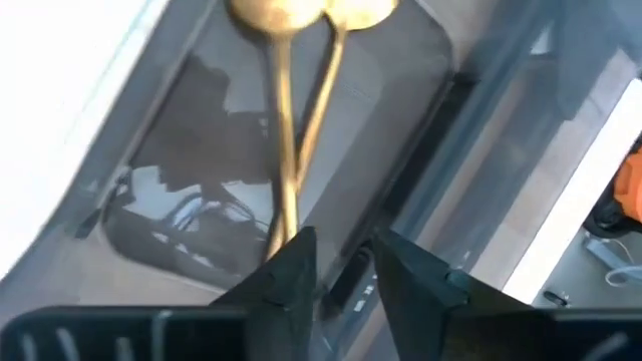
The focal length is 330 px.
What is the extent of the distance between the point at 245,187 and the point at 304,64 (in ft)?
0.207

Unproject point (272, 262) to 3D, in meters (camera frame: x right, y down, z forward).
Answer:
(-0.011, 0.019, 0.076)

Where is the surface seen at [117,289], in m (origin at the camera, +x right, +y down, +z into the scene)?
(-0.090, 0.048, 0.144)

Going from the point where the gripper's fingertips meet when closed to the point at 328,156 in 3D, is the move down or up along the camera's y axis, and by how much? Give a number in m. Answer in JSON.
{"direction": "up", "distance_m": 0.031}

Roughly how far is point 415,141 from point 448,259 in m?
0.081

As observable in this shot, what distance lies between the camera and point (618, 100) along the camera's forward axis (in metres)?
0.237

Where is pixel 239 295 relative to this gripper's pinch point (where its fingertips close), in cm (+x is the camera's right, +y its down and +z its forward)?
(-2.6, 0.3, -4.8)

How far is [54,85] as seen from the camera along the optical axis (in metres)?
0.117

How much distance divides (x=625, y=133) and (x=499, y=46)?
6.48 inches

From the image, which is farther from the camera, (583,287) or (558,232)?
(583,287)

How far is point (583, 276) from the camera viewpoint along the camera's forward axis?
1.734m

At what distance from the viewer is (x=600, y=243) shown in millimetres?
1707

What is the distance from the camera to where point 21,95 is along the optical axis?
11.5 cm

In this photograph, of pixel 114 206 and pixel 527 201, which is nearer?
pixel 114 206

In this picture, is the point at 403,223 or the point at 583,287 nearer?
the point at 403,223

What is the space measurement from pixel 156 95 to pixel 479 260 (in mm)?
219

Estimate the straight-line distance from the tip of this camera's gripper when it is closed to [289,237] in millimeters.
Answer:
63

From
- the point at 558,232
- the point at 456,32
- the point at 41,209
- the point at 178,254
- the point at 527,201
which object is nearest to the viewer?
the point at 41,209

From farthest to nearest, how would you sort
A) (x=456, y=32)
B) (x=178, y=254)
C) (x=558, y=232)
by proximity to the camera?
(x=558, y=232)
(x=456, y=32)
(x=178, y=254)

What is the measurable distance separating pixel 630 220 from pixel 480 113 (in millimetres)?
2209

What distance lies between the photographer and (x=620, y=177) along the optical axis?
1.597 meters

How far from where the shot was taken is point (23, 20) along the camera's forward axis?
11.0 cm

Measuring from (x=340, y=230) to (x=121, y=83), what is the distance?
122 millimetres

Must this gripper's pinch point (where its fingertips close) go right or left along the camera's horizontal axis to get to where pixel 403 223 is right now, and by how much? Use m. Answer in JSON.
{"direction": "right", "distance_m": 0.036}

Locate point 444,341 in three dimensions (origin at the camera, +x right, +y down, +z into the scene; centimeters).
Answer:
(2.4, 3.0, 6.1)

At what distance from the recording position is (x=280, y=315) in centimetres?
4.7

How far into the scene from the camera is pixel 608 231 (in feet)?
5.510
